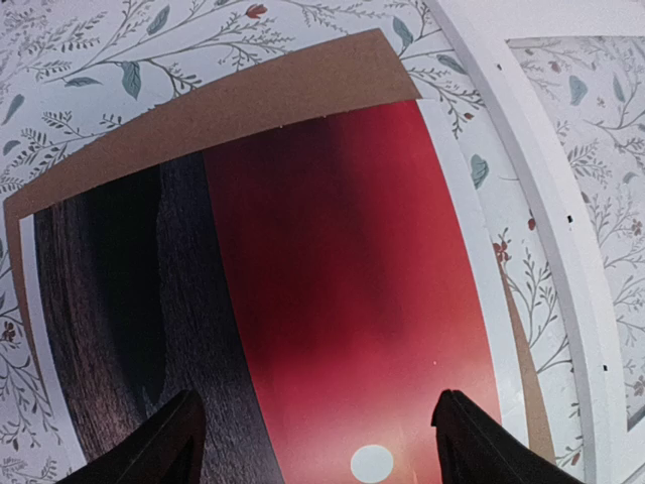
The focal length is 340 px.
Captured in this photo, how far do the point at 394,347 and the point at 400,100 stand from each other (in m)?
0.141

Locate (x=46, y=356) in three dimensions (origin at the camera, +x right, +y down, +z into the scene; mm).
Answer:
(-181, 79, 169)

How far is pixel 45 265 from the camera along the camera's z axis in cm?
17.7

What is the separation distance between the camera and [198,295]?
17.5 cm

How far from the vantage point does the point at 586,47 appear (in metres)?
0.204

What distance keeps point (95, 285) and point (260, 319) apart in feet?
0.344

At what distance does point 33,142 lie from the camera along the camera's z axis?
0.191m

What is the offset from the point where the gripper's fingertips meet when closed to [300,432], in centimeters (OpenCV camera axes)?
(-1.0, 5.3, 7.1)

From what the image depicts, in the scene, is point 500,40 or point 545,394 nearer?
point 545,394

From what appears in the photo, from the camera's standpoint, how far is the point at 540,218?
0.580 ft

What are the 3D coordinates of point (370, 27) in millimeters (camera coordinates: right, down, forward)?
(34, -141, 201)

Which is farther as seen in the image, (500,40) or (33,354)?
(500,40)

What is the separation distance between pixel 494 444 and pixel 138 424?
0.190m

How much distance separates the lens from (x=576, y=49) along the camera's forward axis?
0.666 ft

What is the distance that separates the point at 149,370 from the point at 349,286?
122 mm

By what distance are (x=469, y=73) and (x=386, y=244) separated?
13.0 cm

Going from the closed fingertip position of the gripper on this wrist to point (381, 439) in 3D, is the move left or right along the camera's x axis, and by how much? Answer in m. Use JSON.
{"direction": "right", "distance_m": 0.034}

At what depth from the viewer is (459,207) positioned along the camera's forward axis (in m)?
0.182

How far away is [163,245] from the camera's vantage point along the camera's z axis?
0.178 metres

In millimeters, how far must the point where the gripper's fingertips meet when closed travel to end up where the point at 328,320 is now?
80

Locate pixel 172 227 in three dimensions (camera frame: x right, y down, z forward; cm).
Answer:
(-8.2, -0.6, 18.0)

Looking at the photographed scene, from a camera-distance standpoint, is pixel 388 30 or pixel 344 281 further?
pixel 388 30

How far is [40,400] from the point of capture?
0.165 meters

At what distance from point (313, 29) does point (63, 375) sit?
0.280 meters

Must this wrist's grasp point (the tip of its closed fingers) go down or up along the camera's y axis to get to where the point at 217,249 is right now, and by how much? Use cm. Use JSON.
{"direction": "up", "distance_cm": 4.5}
